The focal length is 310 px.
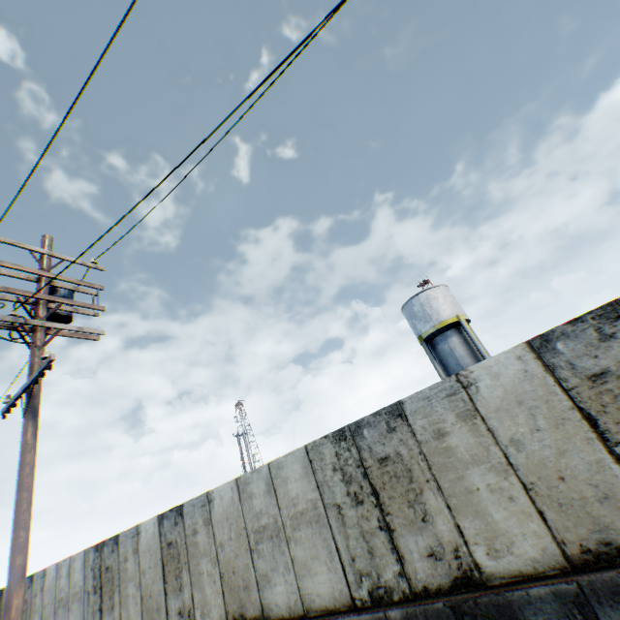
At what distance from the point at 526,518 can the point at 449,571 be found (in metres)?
1.52

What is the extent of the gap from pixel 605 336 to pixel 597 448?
5.23 ft

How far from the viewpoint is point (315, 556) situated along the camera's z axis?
637 centimetres

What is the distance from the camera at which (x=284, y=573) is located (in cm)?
669

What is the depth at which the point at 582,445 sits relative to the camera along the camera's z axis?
4.45 m

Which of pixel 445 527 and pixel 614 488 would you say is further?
pixel 445 527

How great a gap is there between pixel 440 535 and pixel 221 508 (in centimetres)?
556

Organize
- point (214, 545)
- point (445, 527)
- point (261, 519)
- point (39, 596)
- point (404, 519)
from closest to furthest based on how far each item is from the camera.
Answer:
point (445, 527) → point (404, 519) → point (261, 519) → point (214, 545) → point (39, 596)

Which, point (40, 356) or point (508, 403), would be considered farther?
point (40, 356)

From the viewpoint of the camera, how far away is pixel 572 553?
4273 mm

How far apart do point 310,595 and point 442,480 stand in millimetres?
3729

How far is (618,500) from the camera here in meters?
4.13

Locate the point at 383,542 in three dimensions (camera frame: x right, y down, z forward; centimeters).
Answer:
(134, 427, 569)

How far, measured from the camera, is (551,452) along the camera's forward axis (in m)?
4.62

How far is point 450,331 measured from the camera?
74.4 ft

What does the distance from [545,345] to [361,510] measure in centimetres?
446

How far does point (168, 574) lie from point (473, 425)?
9367 mm

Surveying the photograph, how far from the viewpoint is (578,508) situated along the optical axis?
4.33 m

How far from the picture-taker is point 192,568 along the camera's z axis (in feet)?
27.1

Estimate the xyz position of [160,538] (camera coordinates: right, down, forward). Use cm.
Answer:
(-447, 681, 925)

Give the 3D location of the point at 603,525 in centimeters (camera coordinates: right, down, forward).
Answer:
(394, 290, 416)

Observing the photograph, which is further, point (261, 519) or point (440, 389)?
point (261, 519)

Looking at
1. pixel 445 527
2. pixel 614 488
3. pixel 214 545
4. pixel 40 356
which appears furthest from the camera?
pixel 214 545
